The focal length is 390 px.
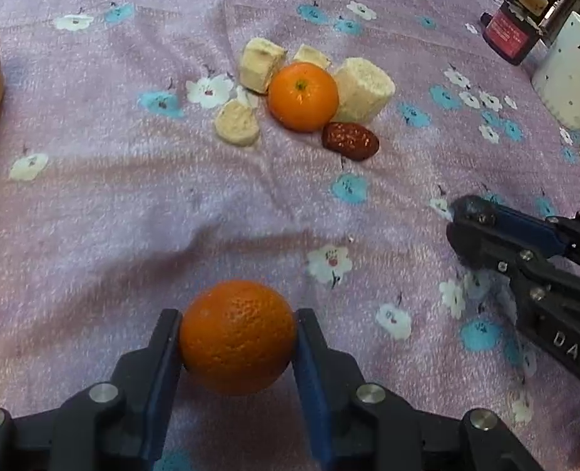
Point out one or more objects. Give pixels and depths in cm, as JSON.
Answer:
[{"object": "orange", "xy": [236, 335], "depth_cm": 10.3}]

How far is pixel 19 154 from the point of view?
14.2 cm

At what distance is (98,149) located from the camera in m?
0.155

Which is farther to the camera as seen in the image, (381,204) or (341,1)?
(341,1)

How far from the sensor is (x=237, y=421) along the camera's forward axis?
0.126 meters

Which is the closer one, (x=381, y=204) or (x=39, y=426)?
(x=39, y=426)

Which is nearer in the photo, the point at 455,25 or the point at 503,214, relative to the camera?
the point at 503,214

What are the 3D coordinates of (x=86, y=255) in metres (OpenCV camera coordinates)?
(-0.078, 0.008, 0.133)

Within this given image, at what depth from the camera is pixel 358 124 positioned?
19.9 cm

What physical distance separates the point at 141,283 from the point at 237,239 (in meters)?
0.043

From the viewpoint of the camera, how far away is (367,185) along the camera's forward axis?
0.191 m

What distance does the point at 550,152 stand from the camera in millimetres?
288

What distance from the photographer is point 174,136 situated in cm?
16.9

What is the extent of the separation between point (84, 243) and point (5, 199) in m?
0.045

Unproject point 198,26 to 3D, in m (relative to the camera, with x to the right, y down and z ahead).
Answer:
(-0.054, -0.131, 0.211)

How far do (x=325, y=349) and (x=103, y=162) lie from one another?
0.122 metres

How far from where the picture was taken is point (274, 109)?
0.601ft
